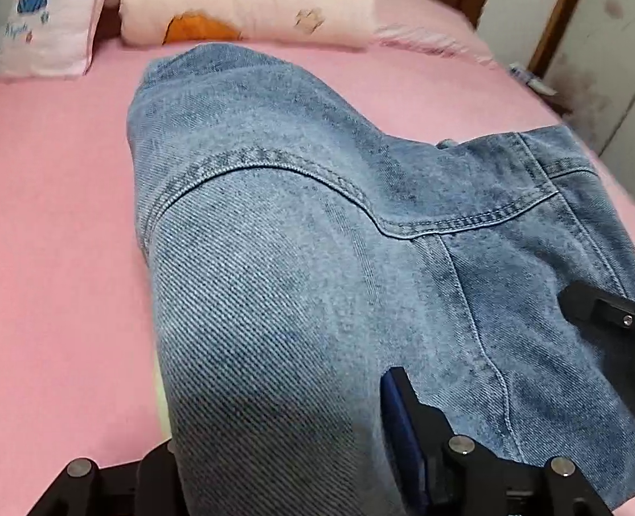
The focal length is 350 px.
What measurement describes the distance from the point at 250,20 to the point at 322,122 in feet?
2.31

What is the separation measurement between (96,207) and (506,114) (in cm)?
92.6

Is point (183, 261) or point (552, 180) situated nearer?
point (183, 261)

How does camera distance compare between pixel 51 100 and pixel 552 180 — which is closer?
pixel 552 180

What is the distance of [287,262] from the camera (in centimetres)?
10.9

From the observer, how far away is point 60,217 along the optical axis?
0.31m

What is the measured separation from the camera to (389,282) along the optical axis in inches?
5.67

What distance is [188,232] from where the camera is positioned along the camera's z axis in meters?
0.11

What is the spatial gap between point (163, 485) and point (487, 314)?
0.519 ft

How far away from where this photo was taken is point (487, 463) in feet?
0.21

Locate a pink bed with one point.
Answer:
(3,257)

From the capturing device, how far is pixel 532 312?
0.16 meters

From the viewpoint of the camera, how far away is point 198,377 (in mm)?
83

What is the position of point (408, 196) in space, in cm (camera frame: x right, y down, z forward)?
(4.9, -3.4, 18.5)

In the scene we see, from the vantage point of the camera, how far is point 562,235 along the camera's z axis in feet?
0.60

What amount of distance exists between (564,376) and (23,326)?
0.40 meters

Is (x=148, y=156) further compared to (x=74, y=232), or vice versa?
(x=74, y=232)

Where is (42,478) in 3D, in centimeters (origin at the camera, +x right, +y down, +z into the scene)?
(-20.3, 15.4, 15.6)
